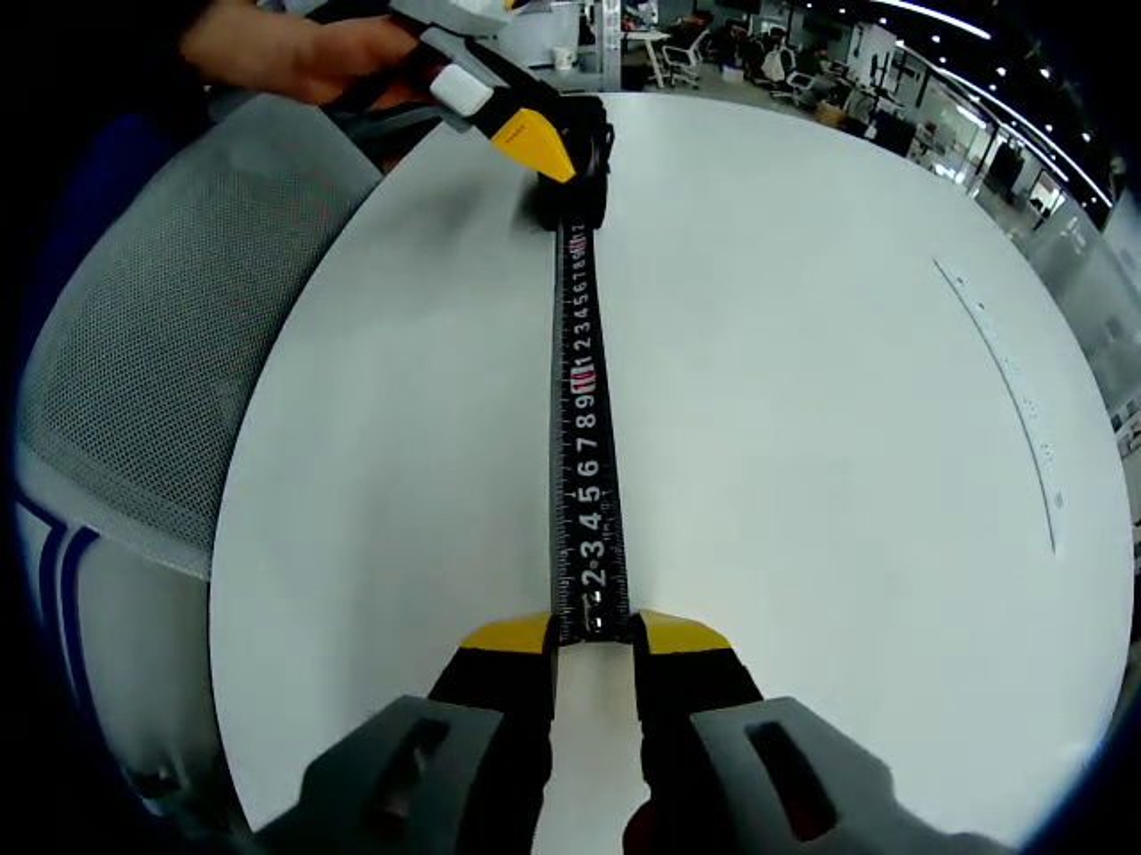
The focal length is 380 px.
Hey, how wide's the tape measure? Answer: 23 millimeters
